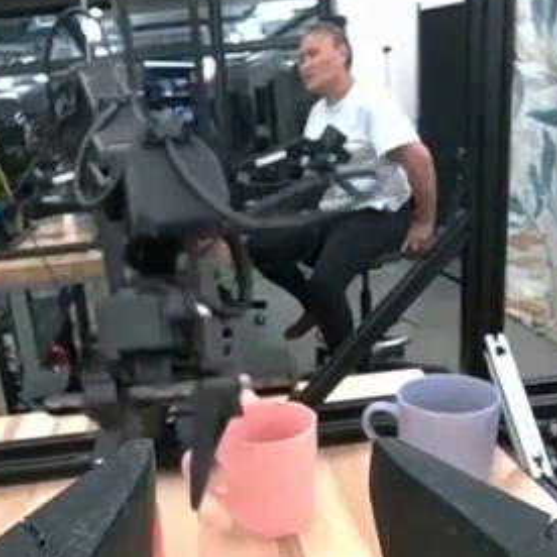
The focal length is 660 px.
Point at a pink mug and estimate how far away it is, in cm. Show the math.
Position in the image: (263, 473)
Edges: (262, 402), (262, 537)
Span in the image = 537 - 402 = 135 px
Real span ≈ 11.7 cm
Depth = focal length × real span / span in the image = 660 × 11.7 / 135 = 57.2 cm
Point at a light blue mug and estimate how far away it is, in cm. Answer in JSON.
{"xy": [447, 428], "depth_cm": 54.5}
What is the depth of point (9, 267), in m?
1.925
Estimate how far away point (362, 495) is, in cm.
61.3
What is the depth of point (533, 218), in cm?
360.6
